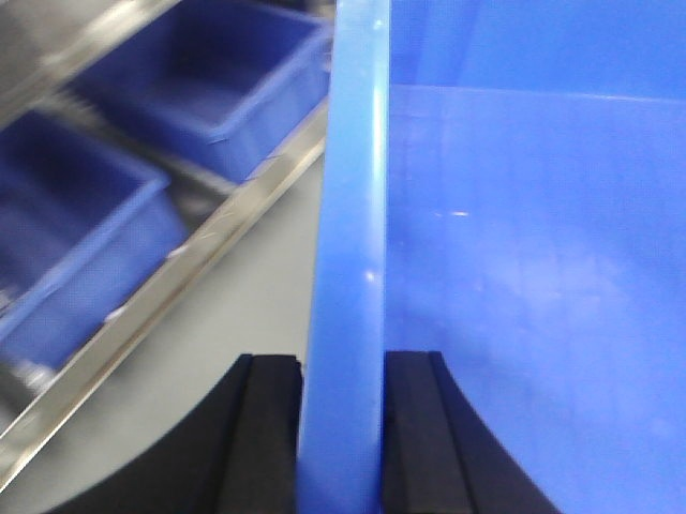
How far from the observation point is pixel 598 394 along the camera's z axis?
0.844ft

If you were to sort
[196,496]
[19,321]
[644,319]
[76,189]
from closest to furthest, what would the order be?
[196,496] < [644,319] < [19,321] < [76,189]

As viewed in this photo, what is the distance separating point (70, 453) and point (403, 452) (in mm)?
1118

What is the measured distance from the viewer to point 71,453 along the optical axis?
100.8 centimetres

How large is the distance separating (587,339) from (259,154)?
865 mm

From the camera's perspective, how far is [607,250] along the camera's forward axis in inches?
11.31

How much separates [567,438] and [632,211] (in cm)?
13.3

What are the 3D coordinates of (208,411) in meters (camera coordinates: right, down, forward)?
(-0.020, 0.030, 0.089)

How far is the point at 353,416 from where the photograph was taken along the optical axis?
0.09 metres

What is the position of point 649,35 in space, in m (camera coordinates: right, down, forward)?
(0.170, -0.106, 0.285)

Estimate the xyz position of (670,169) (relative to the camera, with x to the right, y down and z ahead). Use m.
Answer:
(0.199, -0.038, 0.312)

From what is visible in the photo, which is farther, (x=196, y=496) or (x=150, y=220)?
(x=150, y=220)

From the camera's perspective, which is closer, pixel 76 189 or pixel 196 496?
pixel 196 496

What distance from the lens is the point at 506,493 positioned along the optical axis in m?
0.07

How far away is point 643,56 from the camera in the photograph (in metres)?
0.30

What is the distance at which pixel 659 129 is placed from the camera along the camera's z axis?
0.32 meters

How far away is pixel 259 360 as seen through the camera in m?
0.11

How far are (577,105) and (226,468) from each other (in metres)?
0.32

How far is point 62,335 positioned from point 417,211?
747mm

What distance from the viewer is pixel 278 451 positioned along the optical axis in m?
0.09

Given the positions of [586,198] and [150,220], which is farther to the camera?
[150,220]

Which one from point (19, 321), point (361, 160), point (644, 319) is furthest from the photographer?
point (19, 321)

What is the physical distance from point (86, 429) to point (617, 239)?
104.3 cm
